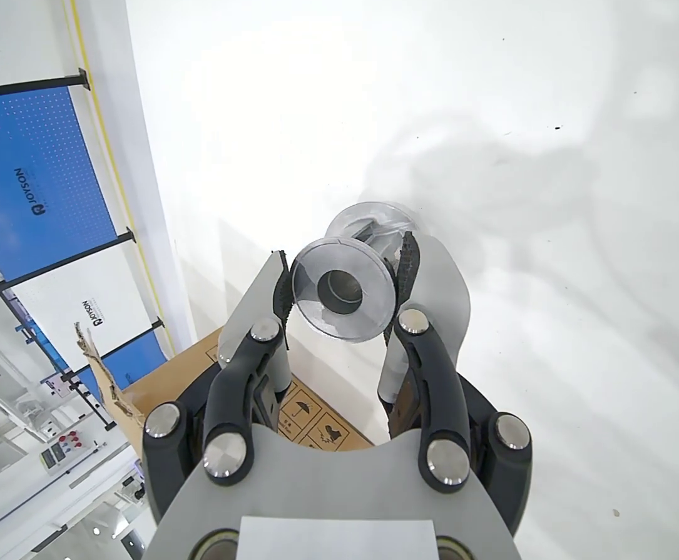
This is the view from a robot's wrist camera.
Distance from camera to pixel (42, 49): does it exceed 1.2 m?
Yes
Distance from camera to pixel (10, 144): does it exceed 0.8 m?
Yes
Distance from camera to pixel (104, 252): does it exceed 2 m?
Yes
